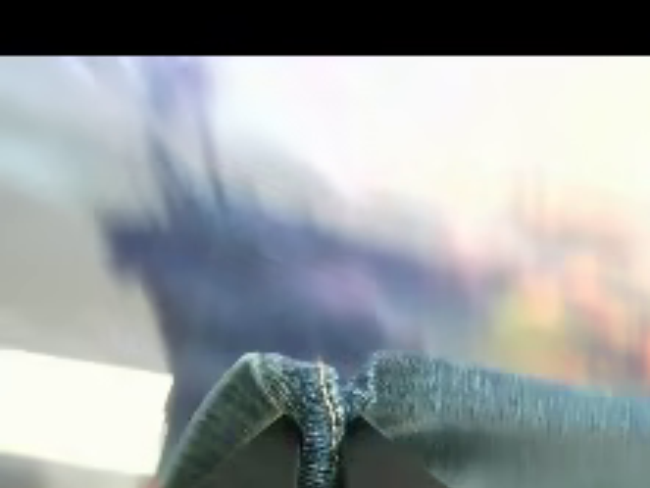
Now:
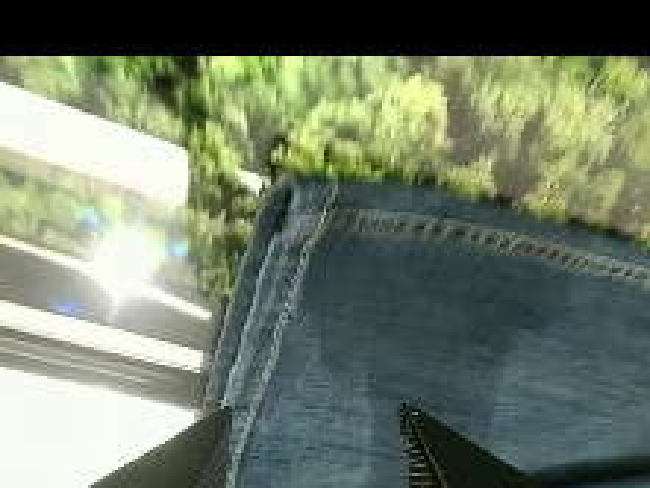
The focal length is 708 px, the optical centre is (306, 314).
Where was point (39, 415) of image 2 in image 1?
out of view
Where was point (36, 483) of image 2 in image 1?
out of view
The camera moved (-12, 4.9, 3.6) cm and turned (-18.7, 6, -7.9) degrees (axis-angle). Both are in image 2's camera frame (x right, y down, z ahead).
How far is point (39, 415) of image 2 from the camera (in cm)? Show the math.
Match in image 1: out of view, so can't triangulate
Depth ~ 33.5 cm
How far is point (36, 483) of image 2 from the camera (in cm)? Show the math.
Match in image 1: out of view, so can't triangulate
Depth ~ 35.7 cm
